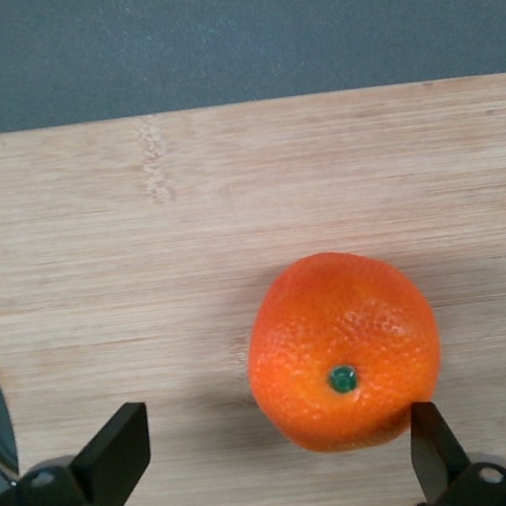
fingers to the orange how far
1) 31 mm
2) 48 mm
2) 48 mm

fingers to the wooden cutting board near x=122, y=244 how far
1) 99 mm
2) 59 mm
1) 99 mm

